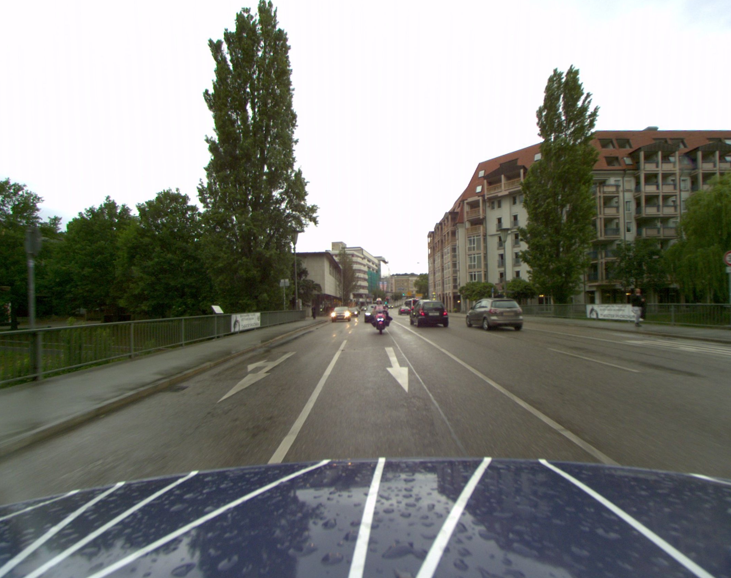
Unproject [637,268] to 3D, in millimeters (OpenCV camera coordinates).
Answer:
(28384, -2077, 31019)

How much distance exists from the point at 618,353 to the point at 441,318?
8462mm

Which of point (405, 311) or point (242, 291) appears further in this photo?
point (405, 311)

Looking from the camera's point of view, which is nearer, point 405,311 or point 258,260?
point 258,260

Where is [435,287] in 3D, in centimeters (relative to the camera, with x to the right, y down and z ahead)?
(1613, -23, 7038)

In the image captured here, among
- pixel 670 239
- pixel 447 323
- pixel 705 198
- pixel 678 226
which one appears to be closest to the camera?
pixel 447 323

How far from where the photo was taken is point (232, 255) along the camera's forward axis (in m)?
28.1

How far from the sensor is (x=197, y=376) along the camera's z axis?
730 centimetres

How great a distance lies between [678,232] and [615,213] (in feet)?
21.4

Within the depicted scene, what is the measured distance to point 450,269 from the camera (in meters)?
56.1

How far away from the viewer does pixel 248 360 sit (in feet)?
31.0

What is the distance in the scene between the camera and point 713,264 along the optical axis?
27.9 meters

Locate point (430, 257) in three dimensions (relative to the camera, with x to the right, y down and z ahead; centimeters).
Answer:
(1569, -742, 7404)

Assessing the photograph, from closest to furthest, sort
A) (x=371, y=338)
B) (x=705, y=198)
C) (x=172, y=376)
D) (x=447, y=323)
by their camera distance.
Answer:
(x=172, y=376)
(x=371, y=338)
(x=447, y=323)
(x=705, y=198)

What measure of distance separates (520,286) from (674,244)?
55.4 feet

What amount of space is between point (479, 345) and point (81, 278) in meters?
34.6

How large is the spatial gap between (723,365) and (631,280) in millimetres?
33595

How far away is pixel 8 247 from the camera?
32215 mm

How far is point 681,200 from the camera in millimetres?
38751

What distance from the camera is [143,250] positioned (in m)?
28.9

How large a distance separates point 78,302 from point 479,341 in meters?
34.9

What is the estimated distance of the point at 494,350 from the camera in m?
9.11
